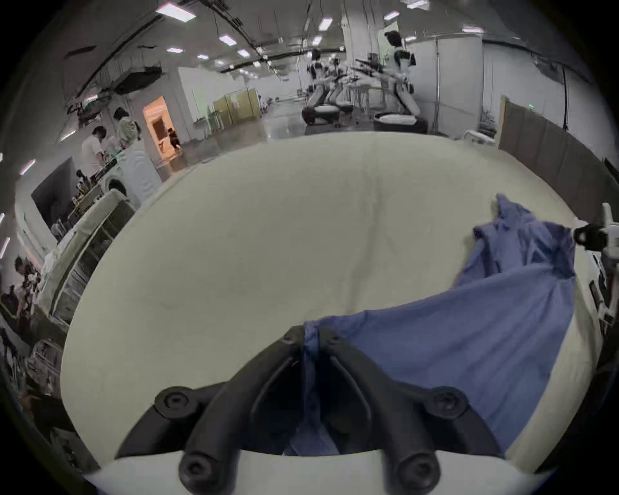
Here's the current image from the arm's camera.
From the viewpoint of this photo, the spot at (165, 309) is 0.217m away.
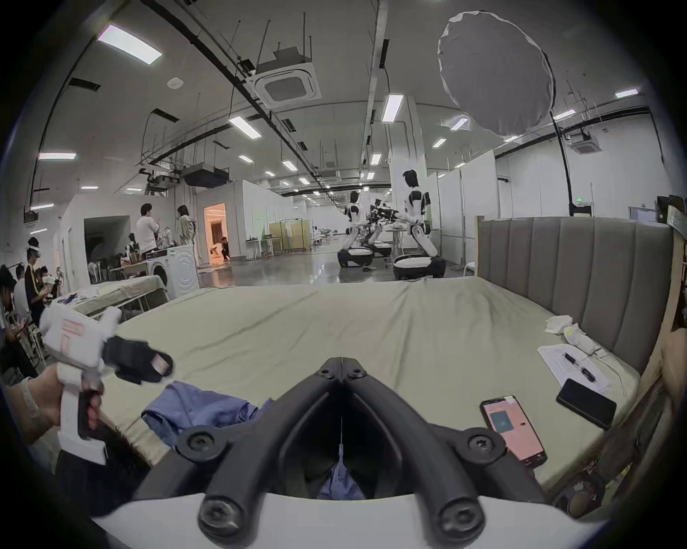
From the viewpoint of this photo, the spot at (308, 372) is 0.428m away.
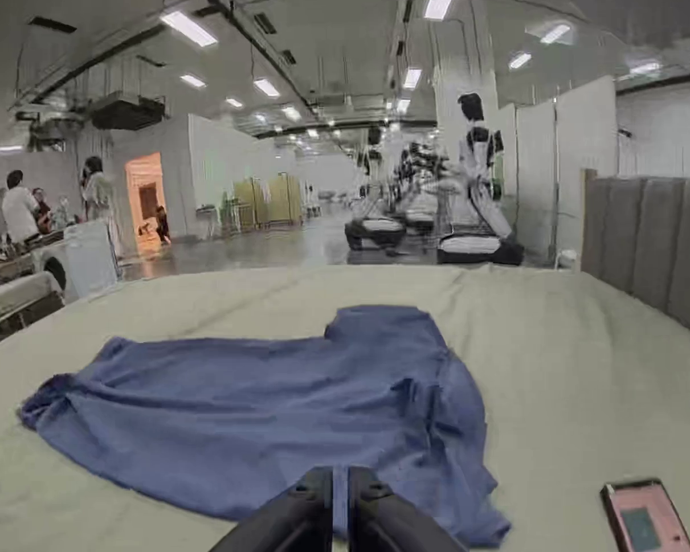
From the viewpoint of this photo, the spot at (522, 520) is 0.183m away.
